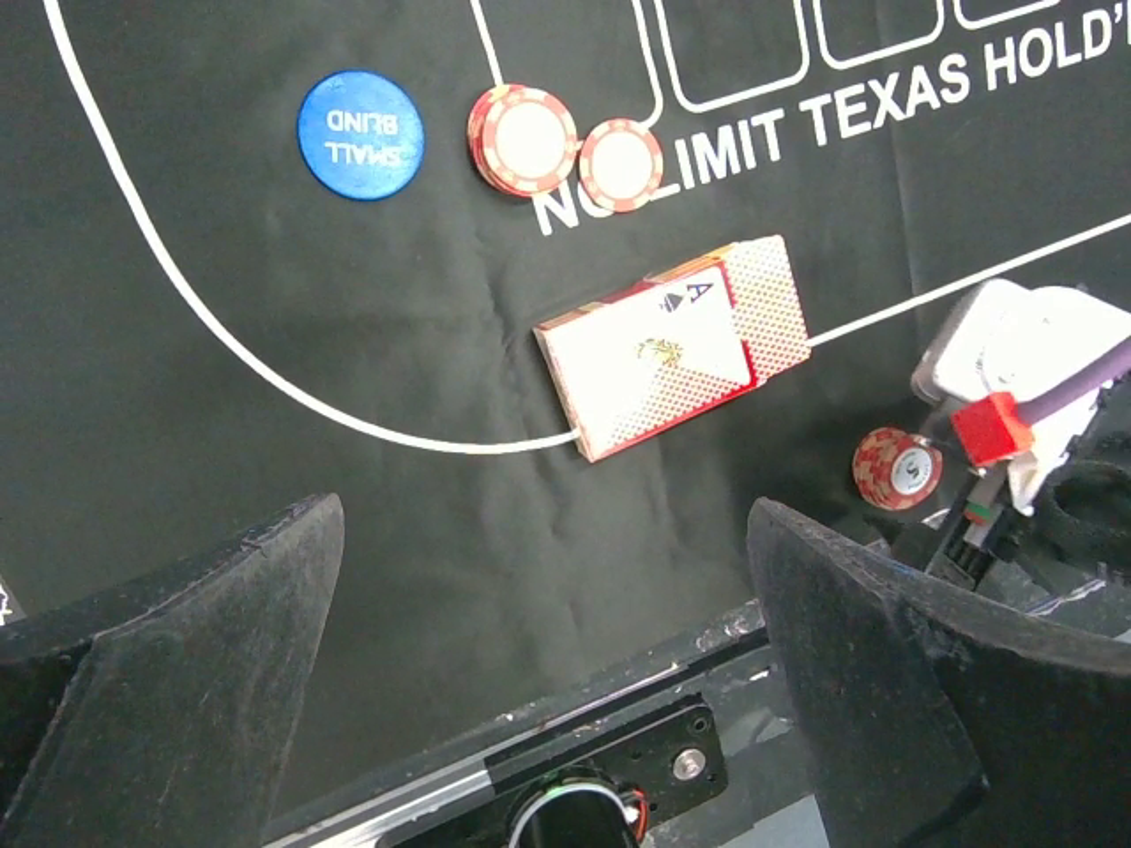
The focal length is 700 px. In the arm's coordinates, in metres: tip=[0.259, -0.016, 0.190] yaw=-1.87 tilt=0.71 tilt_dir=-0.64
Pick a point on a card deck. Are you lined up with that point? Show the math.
Card deck: pixel (672, 345)
Where the gripper would land, going straight down: (438, 390)
Error right in the picture ≈ 0.105 m
Error up in the picture ≈ 0.021 m
Picture right, in the arm's axes = (cos(yaw), sin(yaw)) = (cos(-1.87), sin(-1.87)) = (-0.295, -0.956)
Picture up, in the arm's axes = (-sin(yaw), cos(yaw)) = (0.956, -0.295)
Move = error right * picture right + error up * picture up = 0.105 * (-0.295, -0.956) + 0.021 * (0.956, -0.295) = (-0.011, -0.107) m
Target = tip + move = (0.259, -0.016) + (-0.011, -0.107) = (0.248, -0.123) m
Distance to move = sqrt((-0.011)^2 + (-0.107)^2) = 0.108 m
Lined up (within 0.02 m)? 0.108 >= 0.02, so no
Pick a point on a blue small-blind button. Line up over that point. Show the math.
Blue small-blind button: pixel (357, 135)
Where the gripper would land, going straight down: (438, 390)
Error right in the picture ≈ -0.031 m
Error up in the picture ≈ 0.107 m
Picture right, in the arm's axes = (cos(yaw), sin(yaw)) = (cos(-1.87), sin(-1.87)) = (-0.295, -0.956)
Picture up, in the arm's axes = (-sin(yaw), cos(yaw)) = (0.956, -0.295)
Move = error right * picture right + error up * picture up = -0.031 * (-0.295, -0.956) + 0.107 * (0.956, -0.295) = (0.111, -0.002) m
Target = tip + move = (0.259, -0.016) + (0.111, -0.002) = (0.370, -0.018) m
Distance to move = sqrt(0.111^2 + (-0.002)^2) = 0.111 m
Lined up before the move (within 0.02 m)? 0.111 >= 0.02, so no
